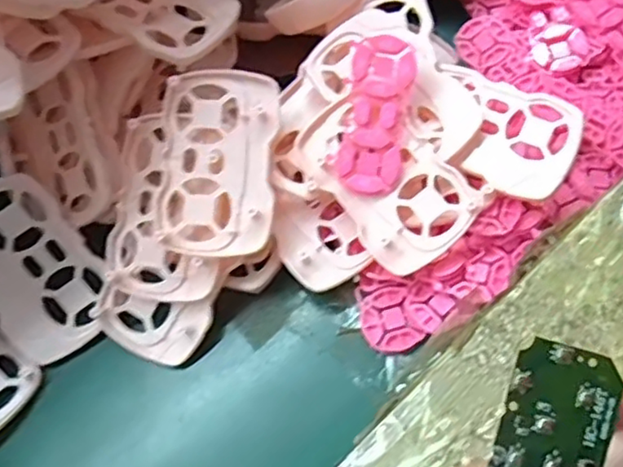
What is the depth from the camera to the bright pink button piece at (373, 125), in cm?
29.7
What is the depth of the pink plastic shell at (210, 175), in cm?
29.7
